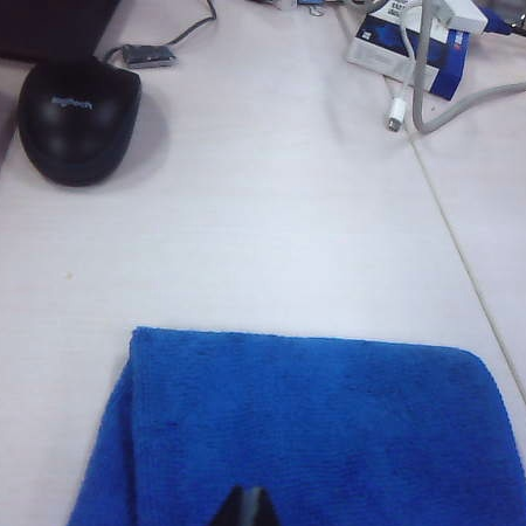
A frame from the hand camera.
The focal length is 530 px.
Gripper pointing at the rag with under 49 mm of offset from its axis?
No

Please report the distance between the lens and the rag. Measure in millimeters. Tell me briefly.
The distance between the lens and the rag is 204 mm.

